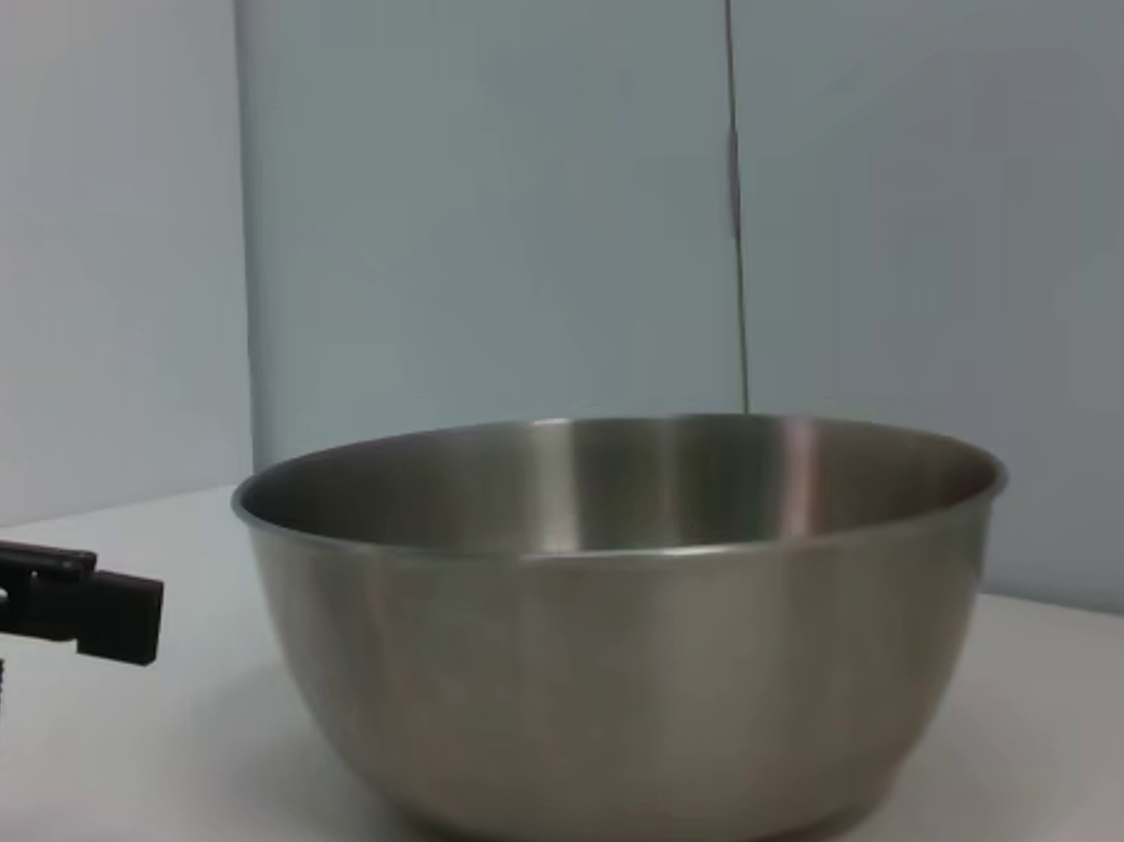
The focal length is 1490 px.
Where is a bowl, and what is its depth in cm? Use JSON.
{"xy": [610, 637], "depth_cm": 34.8}
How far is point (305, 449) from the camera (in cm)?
96.2
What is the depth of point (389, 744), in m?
0.379
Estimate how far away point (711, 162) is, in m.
0.716
